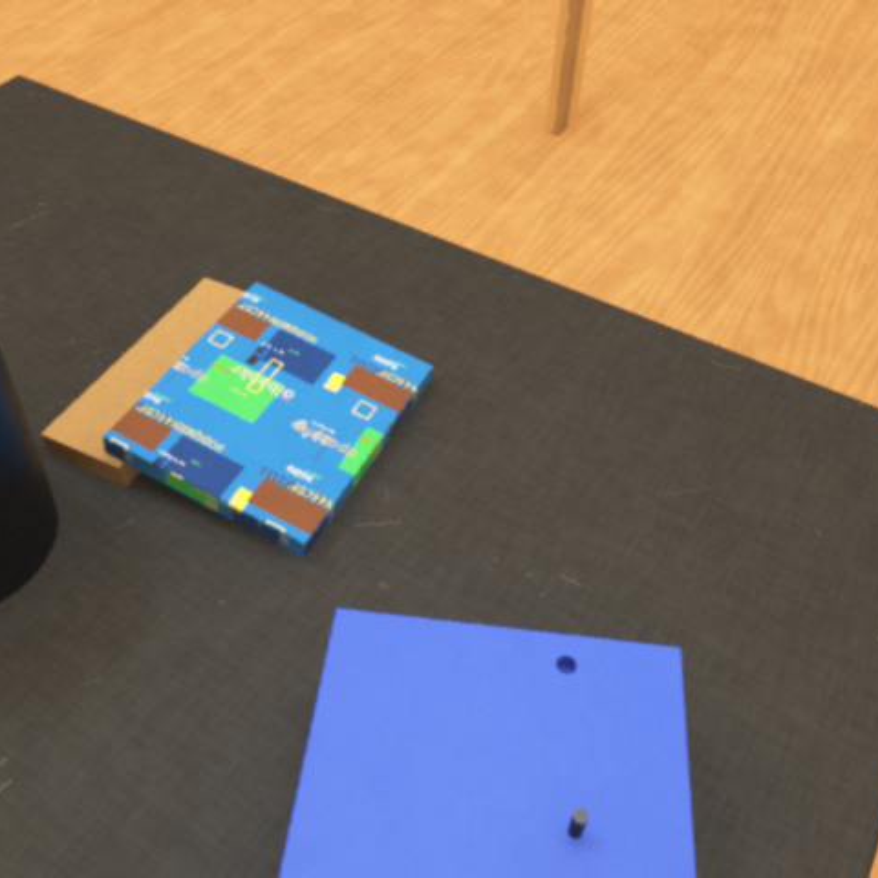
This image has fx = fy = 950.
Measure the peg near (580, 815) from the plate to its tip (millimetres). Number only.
12

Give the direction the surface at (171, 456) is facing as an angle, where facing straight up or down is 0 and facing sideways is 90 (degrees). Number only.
8

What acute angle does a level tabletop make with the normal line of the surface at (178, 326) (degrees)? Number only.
90

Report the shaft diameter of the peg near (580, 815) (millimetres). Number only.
4

